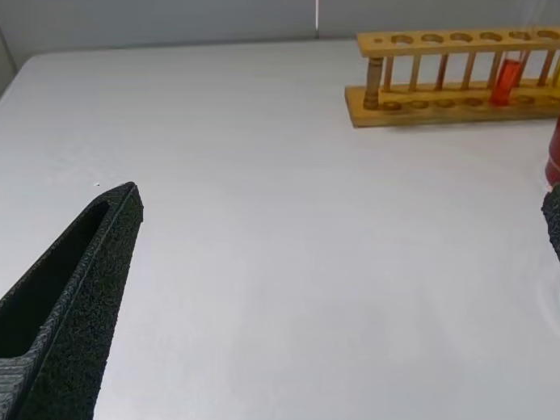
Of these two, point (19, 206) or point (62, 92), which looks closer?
point (19, 206)

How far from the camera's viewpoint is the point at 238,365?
1.095 feet

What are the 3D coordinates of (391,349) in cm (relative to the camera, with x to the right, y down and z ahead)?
(7.4, 9.2, 33.9)

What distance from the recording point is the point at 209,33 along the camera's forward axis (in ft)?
2.291

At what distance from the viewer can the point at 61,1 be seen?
661 mm

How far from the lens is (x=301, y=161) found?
490 mm

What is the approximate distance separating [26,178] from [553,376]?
1.498ft

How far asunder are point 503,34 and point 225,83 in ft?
0.985

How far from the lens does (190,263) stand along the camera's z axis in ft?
1.312

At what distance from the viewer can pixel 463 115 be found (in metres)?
0.532

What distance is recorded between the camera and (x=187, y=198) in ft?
1.500

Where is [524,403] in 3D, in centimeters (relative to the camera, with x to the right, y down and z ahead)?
(14.8, 11.7, 30.7)

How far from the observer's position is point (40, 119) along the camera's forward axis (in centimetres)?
56.1

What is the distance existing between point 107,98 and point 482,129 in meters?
0.404

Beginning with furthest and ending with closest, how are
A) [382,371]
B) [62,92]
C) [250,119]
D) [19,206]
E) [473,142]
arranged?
[62,92], [250,119], [473,142], [19,206], [382,371]

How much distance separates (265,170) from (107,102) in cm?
21.9

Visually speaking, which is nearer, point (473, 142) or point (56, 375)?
point (56, 375)

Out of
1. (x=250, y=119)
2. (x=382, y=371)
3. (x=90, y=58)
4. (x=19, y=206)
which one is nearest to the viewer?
(x=382, y=371)

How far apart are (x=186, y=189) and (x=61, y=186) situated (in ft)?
0.374

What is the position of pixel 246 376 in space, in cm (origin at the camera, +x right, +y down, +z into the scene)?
(-2.1, 10.5, 32.8)

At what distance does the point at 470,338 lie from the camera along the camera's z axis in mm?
342

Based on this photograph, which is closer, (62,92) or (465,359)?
(465,359)

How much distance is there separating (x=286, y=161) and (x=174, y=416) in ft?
0.847
